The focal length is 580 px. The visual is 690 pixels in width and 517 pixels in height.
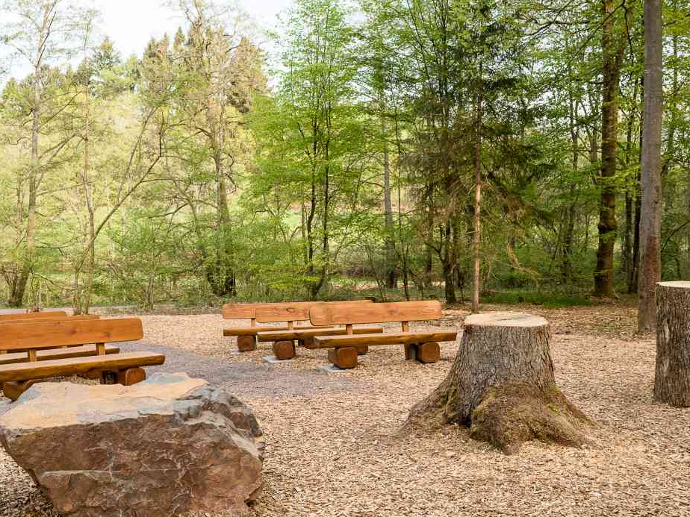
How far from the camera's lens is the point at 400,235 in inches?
598

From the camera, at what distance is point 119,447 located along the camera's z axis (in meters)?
2.83

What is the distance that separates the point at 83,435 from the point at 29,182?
59.2ft

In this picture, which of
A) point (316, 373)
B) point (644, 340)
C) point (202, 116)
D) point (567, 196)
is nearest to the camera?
point (316, 373)

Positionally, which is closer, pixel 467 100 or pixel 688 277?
pixel 467 100

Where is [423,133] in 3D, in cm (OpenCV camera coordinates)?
(195, -307, 1443)

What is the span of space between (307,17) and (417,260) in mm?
7270

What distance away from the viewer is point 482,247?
12.7 meters

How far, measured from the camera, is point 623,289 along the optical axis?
19.0 metres

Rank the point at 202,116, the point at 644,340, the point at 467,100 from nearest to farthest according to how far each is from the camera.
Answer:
the point at 644,340 → the point at 467,100 → the point at 202,116

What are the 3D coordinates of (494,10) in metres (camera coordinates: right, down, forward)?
(3.14, -5.20, 12.30)

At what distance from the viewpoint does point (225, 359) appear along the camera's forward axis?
8326 millimetres

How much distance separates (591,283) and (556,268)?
134 cm

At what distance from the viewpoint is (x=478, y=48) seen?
1208 cm

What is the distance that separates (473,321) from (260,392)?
2.79 m

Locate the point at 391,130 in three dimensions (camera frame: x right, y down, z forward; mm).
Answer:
(1322, -3632, 16551)

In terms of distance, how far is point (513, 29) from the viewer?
1196 cm

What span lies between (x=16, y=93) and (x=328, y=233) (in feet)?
34.2

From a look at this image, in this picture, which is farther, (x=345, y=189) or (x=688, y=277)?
(x=688, y=277)

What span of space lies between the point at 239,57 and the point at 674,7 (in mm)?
11763

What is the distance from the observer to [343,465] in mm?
3835

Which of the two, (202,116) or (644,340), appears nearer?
(644,340)

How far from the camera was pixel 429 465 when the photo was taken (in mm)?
3731
